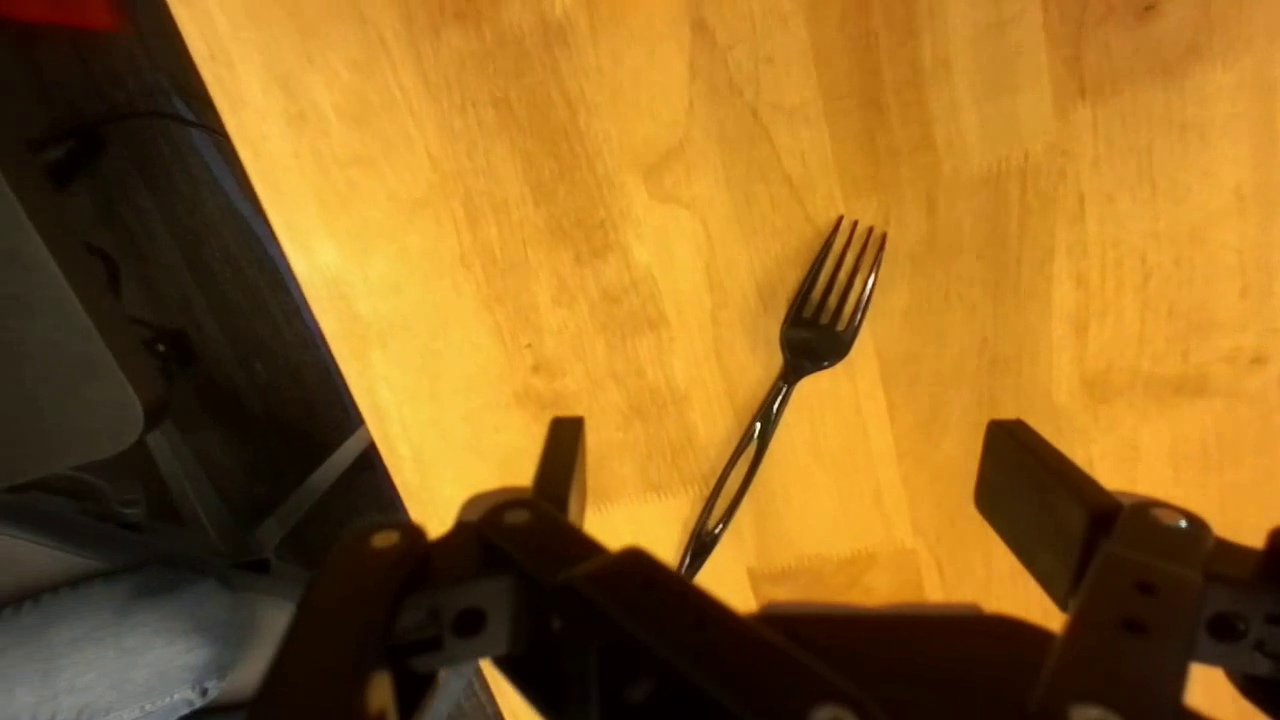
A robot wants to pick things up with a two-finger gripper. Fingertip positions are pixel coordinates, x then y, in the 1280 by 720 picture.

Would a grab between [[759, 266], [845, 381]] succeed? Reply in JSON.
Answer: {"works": true}

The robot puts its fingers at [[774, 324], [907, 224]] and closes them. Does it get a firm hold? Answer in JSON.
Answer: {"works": false, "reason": "slips"}

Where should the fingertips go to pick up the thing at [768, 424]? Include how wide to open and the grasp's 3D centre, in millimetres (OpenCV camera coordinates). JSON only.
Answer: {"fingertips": [[762, 309], [853, 357]], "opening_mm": 42, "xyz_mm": [67, -12, 296]}

